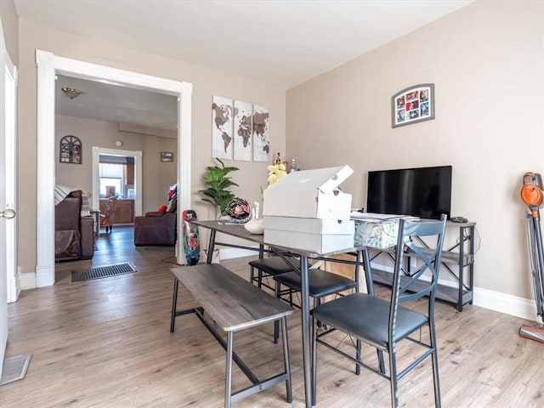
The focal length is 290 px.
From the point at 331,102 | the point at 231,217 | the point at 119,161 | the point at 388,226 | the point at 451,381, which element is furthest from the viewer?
the point at 119,161

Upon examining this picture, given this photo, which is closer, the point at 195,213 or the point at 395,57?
the point at 395,57

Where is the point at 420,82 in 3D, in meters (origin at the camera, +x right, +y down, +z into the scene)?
(1.60, -1.31, 3.09)

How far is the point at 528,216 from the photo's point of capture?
2.22 m

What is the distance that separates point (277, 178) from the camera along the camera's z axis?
185 cm

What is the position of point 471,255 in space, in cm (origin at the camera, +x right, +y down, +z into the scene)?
(179, 46, 258)

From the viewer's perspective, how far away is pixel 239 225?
2.02 meters

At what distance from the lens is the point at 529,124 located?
2.33 metres

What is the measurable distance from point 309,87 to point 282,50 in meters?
0.98

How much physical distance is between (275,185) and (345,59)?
322 centimetres

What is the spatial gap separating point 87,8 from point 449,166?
3.85 meters

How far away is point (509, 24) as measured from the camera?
2439 millimetres

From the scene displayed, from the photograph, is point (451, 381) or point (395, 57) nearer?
point (451, 381)

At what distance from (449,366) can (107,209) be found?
26.8 ft

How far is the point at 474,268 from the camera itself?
2.71m

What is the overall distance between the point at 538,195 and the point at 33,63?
4.82 meters

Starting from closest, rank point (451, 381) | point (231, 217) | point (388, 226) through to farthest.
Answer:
point (388, 226), point (451, 381), point (231, 217)

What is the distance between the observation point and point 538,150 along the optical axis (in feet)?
7.52

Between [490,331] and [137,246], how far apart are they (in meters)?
5.30

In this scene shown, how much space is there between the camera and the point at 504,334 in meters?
2.09

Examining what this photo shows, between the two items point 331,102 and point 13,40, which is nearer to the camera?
point 13,40

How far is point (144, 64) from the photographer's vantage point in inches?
146

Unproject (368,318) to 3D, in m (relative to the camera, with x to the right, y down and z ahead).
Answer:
(0.42, 0.50, 1.25)
